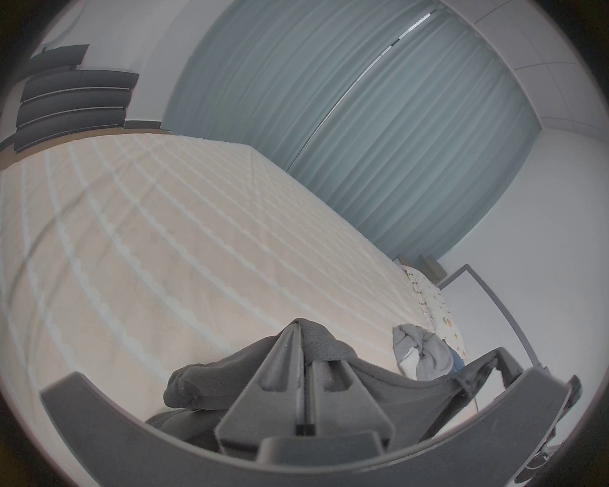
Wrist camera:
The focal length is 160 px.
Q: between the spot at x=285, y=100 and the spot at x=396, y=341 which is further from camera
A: the spot at x=285, y=100
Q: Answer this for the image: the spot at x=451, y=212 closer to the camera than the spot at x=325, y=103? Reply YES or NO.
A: NO
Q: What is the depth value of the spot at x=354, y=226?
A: The spot at x=354, y=226 sits about 141.4 centimeters away.
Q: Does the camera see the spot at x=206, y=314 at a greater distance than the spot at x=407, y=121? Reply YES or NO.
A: NO
